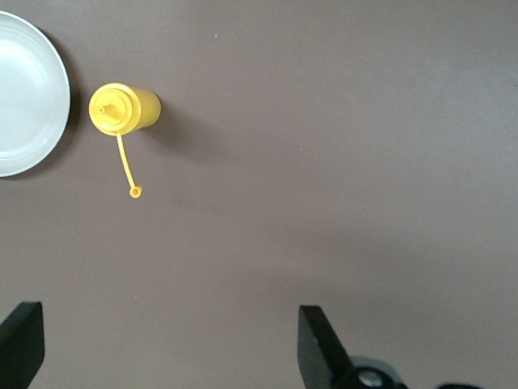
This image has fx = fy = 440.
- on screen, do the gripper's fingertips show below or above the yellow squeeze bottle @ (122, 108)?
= below
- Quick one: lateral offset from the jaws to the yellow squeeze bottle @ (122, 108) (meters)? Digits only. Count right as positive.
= -0.061
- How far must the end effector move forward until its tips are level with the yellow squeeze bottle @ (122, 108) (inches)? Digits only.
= 9.8
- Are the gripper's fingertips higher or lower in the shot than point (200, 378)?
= higher
